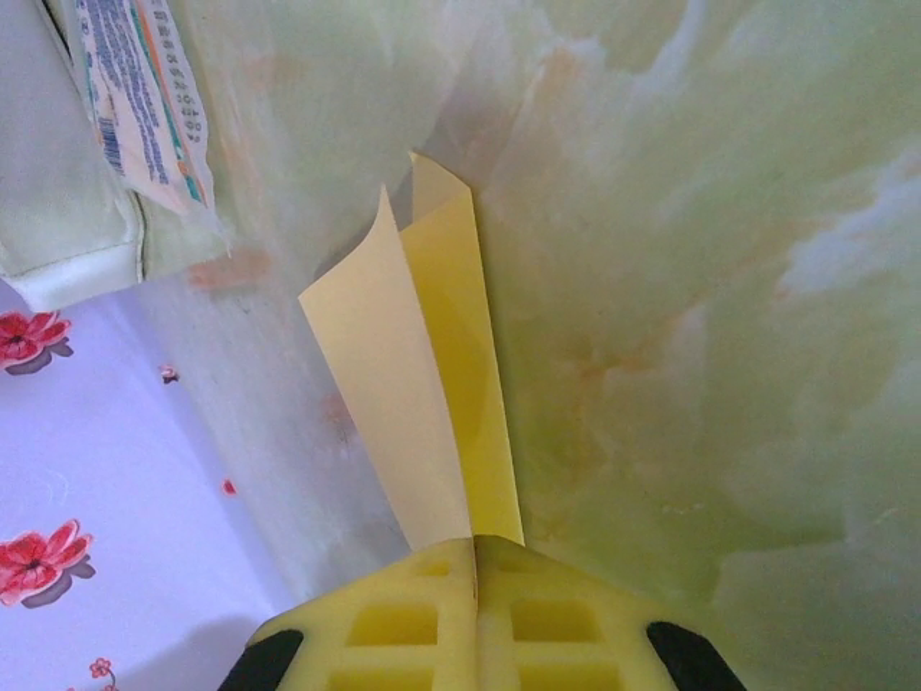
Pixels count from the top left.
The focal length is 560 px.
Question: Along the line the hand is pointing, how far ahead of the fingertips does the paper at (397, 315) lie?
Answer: 37 millimeters

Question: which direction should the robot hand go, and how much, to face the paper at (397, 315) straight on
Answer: left: 15 millimeters; up: 30 millimeters

